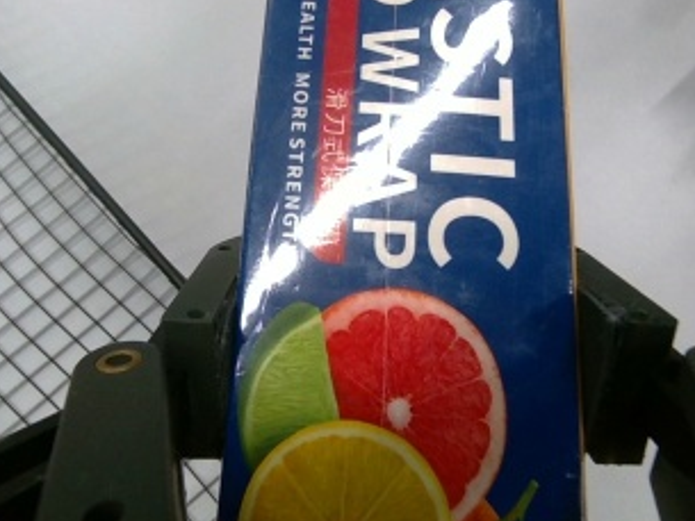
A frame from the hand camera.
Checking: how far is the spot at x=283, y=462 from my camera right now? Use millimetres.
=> 69 mm
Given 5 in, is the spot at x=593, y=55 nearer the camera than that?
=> No
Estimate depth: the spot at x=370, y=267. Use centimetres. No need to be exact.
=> 8 cm
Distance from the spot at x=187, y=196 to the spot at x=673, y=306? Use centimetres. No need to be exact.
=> 25 cm
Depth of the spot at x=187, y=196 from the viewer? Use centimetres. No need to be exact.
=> 26 cm
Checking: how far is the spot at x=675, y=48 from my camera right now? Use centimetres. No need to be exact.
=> 29 cm
